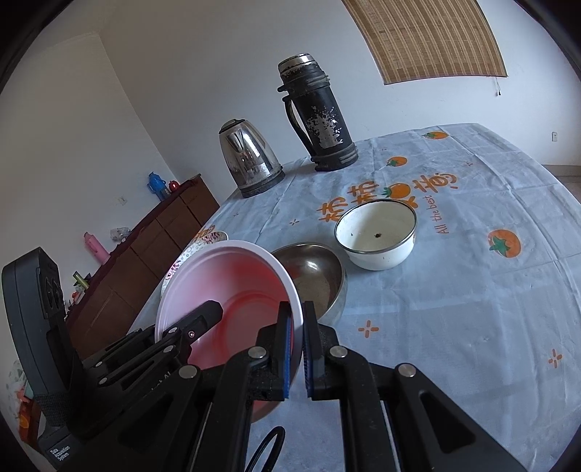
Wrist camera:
In this picture, how far from the camera is the spot at <319, 163>? Answer in a sentence.
From where the picture was taken, the spot at <319, 163> is about 23.4 inches away.
Where along the depth axis is the spot at <407, 341>, counting from the camera? Answer in a sentence.
Measured from the camera, the spot at <407, 341> is 7.1 inches away.
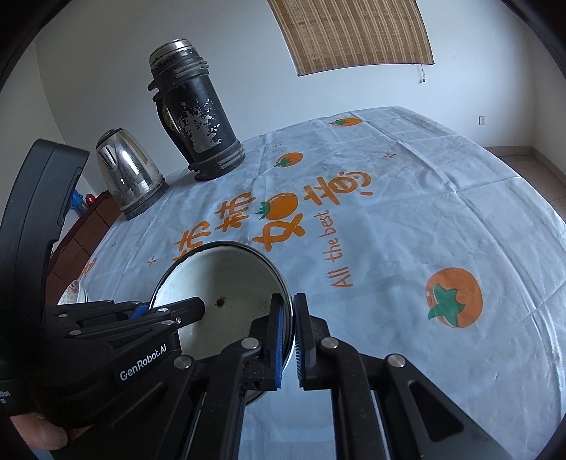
In this picture, how far from the camera is the spot at <335, 207>? Answer in a sentence.
From where the picture was taken, the spot at <335, 207> is about 9.4 inches away.
Where along the depth axis is the spot at <445, 385>, counting from the camera? Answer in a sentence.
Measured from the camera, the spot at <445, 385> is 3.4 inches away.
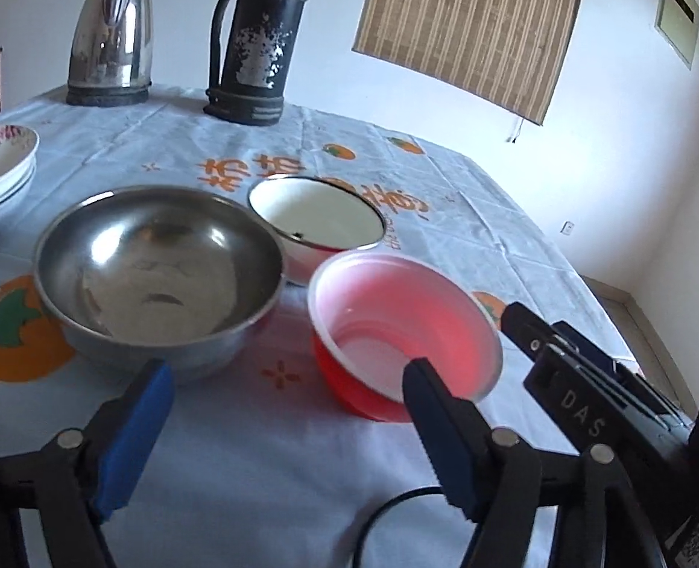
In this picture, how far from the camera is the spot at <351, 378>? Answer in a sentence.
From where the picture was taken, the spot at <351, 378> is about 6.1 inches away.
Where along the depth axis is the spot at <345, 535>, counting from the camera? Answer in a sentence.
Measured from the camera, the spot at <345, 535> is 5.5 inches away.
